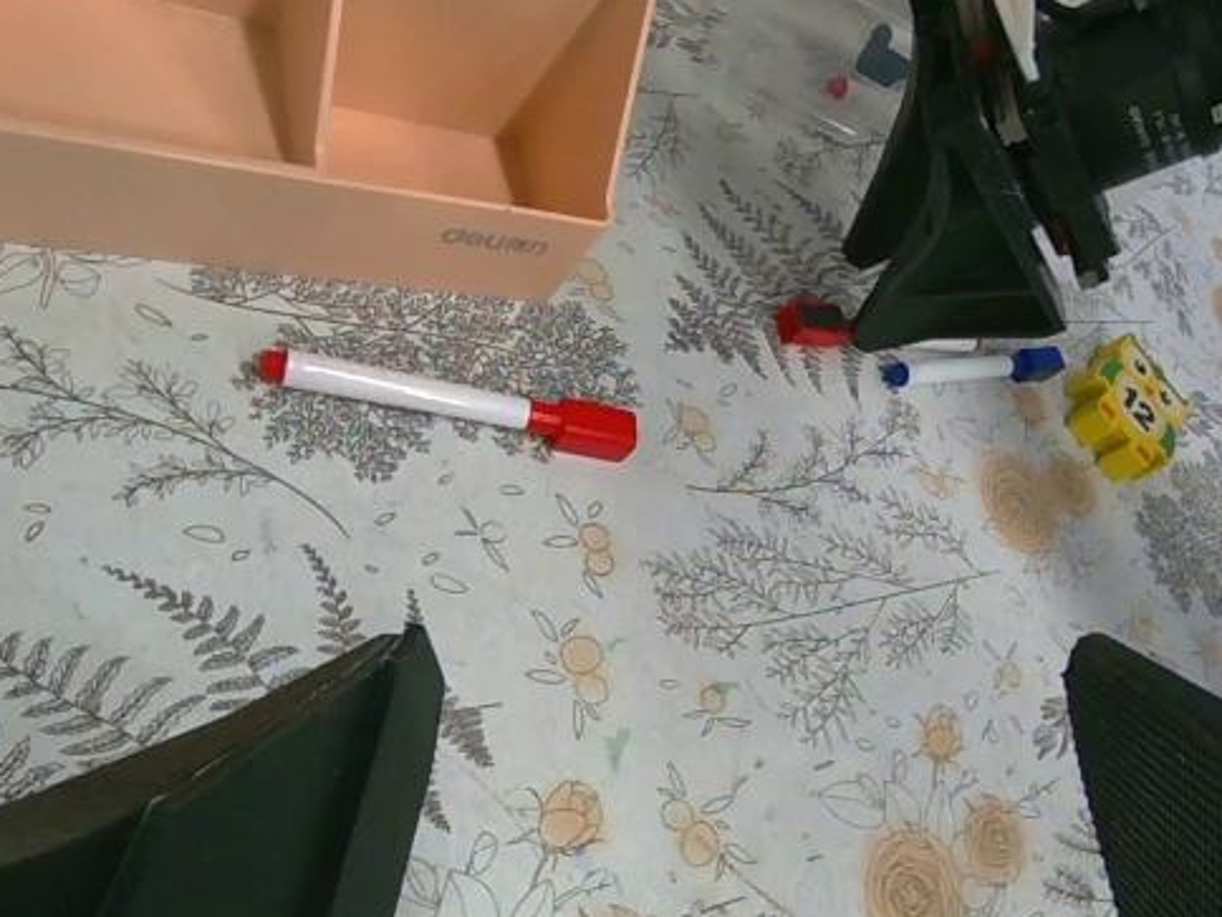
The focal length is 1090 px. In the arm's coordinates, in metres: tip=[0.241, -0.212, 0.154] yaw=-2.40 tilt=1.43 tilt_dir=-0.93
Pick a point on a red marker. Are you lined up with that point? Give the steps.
Red marker: pixel (589, 428)
Where the gripper would land if lowered vertically: (399, 844)
Offset right in the picture ≈ 0.031 m
Offset up in the picture ≈ 0.122 m
Picture right, in the arm's axes = (cos(yaw), sin(yaw)) = (cos(-2.40), sin(-2.40)) = (-0.737, -0.675)
Picture up, in the arm's axes = (-sin(yaw), cos(yaw)) = (0.675, -0.737)
Move = offset right × picture right + offset up × picture up = 0.031 × (-0.737, -0.675) + 0.122 × (0.675, -0.737) = (0.060, -0.111) m
Goal = tip + move = (0.241, -0.212) + (0.060, -0.111) = (0.301, -0.323) m
Distance to move = √(0.060² + (-0.111)²) = 0.126 m
Lined up (within 0.02 m)? 0.126 ≥ 0.02, so no
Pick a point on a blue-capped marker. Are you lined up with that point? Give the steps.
Blue-capped marker: pixel (948, 370)
Where the gripper would land if lowered vertically: (399, 844)
Offset right in the picture ≈ 0.185 m
Offset up in the picture ≈ 0.212 m
Picture right, in the arm's axes = (cos(yaw), sin(yaw)) = (cos(-2.40), sin(-2.40)) = (-0.737, -0.675)
Picture up, in the arm's axes = (-sin(yaw), cos(yaw)) = (0.675, -0.737)
Move = offset right × picture right + offset up × picture up = 0.185 × (-0.737, -0.675) + 0.212 × (0.675, -0.737) = (0.007, -0.281) m
Goal = tip + move = (0.241, -0.212) + (0.007, -0.281) = (0.248, -0.493) m
Distance to move = √(0.007² + (-0.281)²) = 0.281 m
Lined up (within 0.02 m)? 0.281 ≥ 0.02, so no
